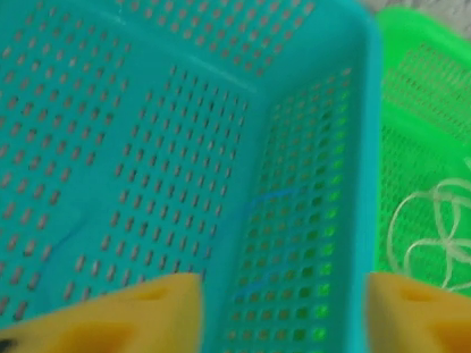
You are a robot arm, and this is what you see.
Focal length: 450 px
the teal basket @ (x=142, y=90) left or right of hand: Left
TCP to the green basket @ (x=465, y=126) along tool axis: 34.3 centimeters
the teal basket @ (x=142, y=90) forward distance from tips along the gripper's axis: 22.7 centimeters
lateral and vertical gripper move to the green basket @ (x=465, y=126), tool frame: Right by 18.8 centimeters / down by 12.0 centimeters
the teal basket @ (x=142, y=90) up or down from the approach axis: Down
